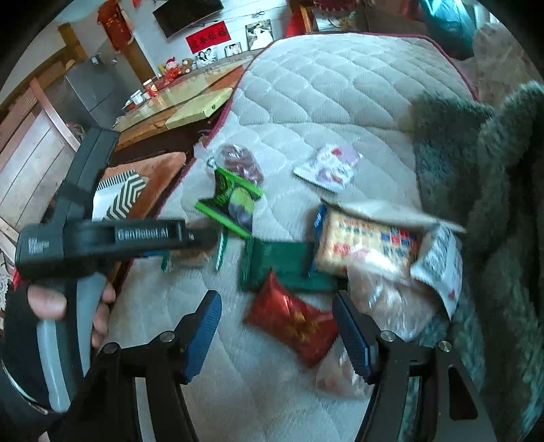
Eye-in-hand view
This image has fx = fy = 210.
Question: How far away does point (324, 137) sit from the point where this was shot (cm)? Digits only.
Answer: 28.6

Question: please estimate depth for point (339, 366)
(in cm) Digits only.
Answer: 12.1

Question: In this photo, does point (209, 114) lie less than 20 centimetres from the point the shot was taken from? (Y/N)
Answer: N

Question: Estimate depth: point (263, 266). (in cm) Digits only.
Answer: 17.9

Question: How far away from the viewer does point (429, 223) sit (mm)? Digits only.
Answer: 149

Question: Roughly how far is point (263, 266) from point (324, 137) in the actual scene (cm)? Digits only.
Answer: 22.6

